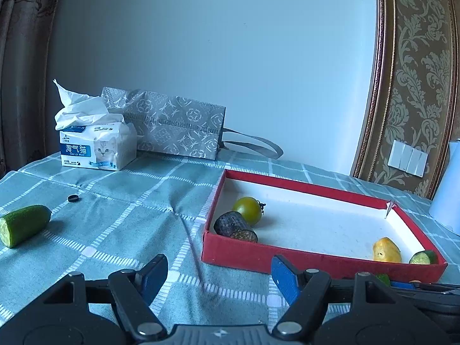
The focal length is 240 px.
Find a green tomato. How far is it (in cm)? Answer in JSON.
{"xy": [250, 208], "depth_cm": 27.3}
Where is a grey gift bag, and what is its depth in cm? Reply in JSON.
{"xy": [175, 125], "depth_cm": 48.7}
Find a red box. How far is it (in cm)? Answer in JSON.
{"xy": [338, 224], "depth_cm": 32.2}
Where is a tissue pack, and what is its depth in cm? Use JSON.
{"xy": [99, 147], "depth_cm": 36.4}
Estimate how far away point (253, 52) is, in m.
0.643
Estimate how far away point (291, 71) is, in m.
0.646
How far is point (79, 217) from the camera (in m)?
0.251
